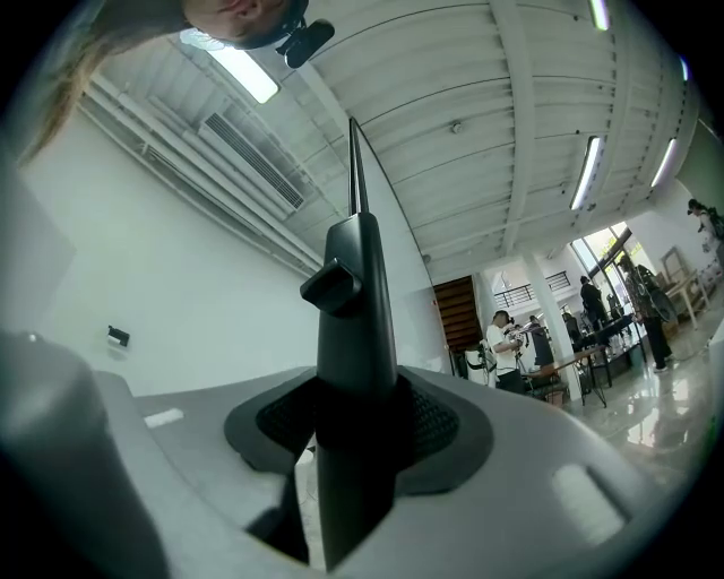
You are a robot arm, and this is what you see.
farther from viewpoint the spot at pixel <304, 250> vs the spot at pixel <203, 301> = The spot at pixel <304, 250>
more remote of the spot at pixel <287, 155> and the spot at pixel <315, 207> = The spot at pixel <315, 207>
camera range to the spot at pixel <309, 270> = 247cm
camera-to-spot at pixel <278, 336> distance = 177cm
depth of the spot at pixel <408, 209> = 190cm
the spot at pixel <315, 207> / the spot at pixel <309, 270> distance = 97cm
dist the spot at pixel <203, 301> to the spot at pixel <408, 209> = 232cm
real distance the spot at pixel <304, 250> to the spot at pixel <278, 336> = 105cm
